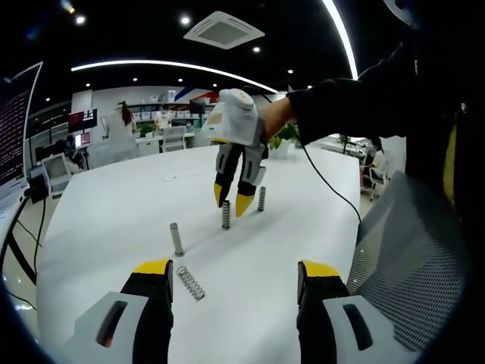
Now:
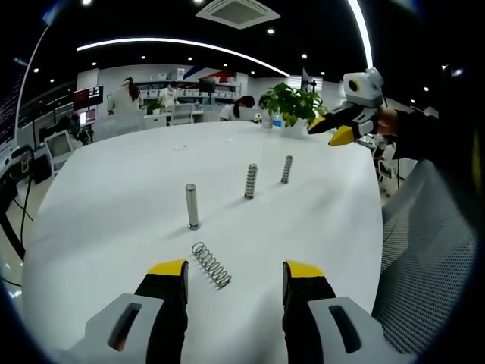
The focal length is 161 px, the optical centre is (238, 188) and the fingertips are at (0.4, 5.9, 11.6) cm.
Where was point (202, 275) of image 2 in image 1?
[184, 290]
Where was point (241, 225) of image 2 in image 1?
[217, 252]
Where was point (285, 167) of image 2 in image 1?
[260, 197]
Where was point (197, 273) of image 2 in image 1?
[181, 289]
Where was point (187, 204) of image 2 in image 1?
[172, 238]
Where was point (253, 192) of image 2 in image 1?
[229, 223]
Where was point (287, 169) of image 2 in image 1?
[262, 199]
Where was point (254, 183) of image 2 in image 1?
[229, 215]
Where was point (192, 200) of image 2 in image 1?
[175, 236]
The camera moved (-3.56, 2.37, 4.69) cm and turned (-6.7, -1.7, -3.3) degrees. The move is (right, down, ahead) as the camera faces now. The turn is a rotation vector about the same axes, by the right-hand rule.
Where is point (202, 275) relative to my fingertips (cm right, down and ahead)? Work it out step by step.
Match in image 1: (184, 290)
Lens distortion: too large to triangulate
Estimated depth ≈ 13.7 cm
Right of the camera ≈ -3.5 cm
Down from the camera ≈ 8.4 cm
From the fingertips = (right, down, depth) − fingertips = (-3.5, 8.4, 13.7) − (0.4, 5.9, 11.6) = (-3.9, 2.5, 2.1) cm
Would the fingertips close on that exact spot? no
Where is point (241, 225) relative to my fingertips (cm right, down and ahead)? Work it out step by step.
Match in image 1: (217, 252)
Lens distortion: too large to triangulate
Estimated depth ≈ 20.6 cm
Right of the camera = (x − centre x) × depth ÷ focal length = (241 − 238) × 20.6 ÷ 161 = 0.4 cm
Down from the camera = (y − centre y) × depth ÷ focal length = (225 − 188) × 20.6 ÷ 161 = 4.7 cm
From the fingertips = (right, down, depth) − fingertips = (0.4, 4.7, 20.6) − (0.4, 5.9, 11.6) = (0.0, -1.2, 9.0) cm
Would the fingertips close on that exact spot? no
